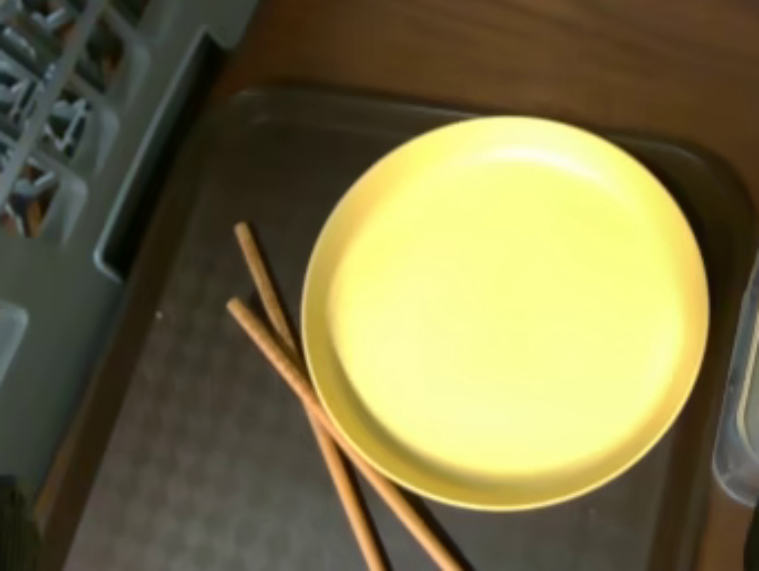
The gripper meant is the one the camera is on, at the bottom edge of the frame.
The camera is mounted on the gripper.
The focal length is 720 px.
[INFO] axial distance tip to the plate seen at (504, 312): 0.238 m.
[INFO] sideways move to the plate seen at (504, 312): Right by 0.057 m.
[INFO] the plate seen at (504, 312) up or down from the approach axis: Down.
